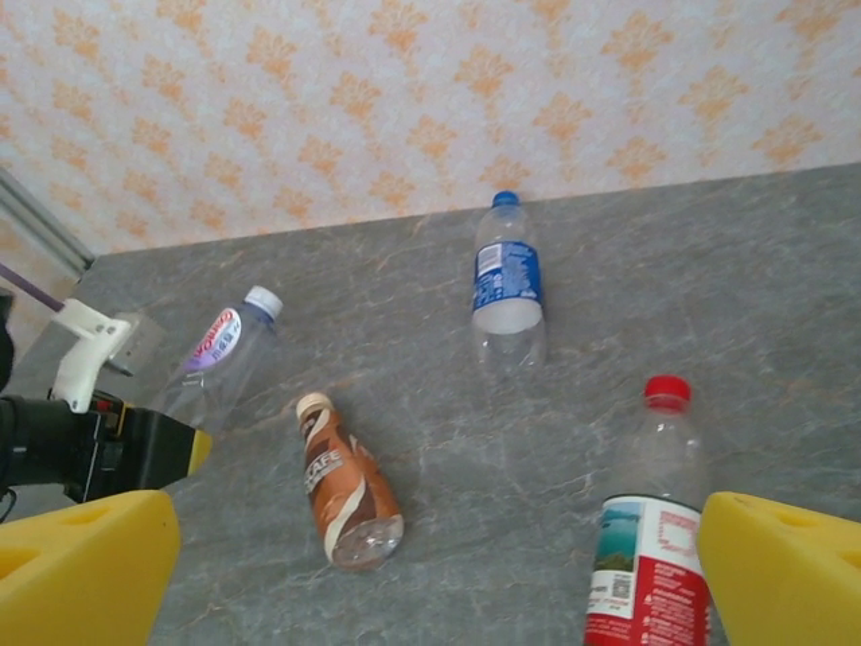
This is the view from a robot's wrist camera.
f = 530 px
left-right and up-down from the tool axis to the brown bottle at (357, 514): left: 5.5 cm, then down: 21.1 cm
